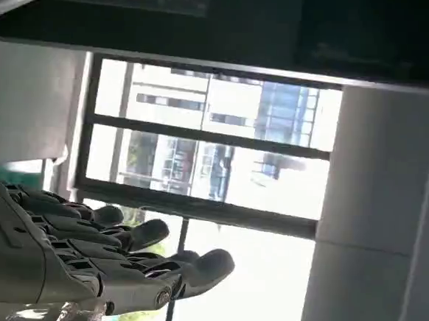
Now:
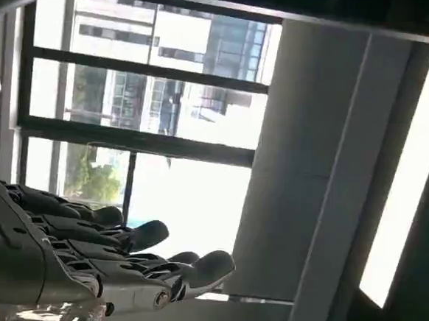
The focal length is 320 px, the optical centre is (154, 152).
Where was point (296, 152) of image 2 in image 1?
[366, 224]
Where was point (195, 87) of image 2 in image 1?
[246, 152]
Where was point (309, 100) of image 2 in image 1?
[376, 166]
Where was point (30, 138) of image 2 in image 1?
[85, 200]
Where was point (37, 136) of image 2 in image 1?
[91, 198]
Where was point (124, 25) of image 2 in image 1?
[177, 93]
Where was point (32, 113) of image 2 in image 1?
[88, 175]
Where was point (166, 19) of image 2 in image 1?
[218, 87]
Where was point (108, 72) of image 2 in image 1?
[160, 136]
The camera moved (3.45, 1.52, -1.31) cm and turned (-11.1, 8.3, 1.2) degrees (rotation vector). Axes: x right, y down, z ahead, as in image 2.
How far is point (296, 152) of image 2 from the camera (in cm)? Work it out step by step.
In image 1: (366, 224)
Lens distortion: small
With the camera's turn undone = (366, 224) rotated by (11.1, -8.3, -1.2) degrees = (302, 154)
Parallax in x = 302 - 296 = 6 px, too small to triangulate
Estimated depth ≈ 199.5 cm
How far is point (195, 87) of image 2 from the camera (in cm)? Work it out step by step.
In image 1: (246, 152)
Lens distortion: small
With the camera's turn undone = (246, 152) rotated by (11.1, -8.3, -1.2) degrees = (198, 89)
Parallax in x = 198 - 195 = 3 px, too small to triangulate
Estimated depth ≈ 222.6 cm
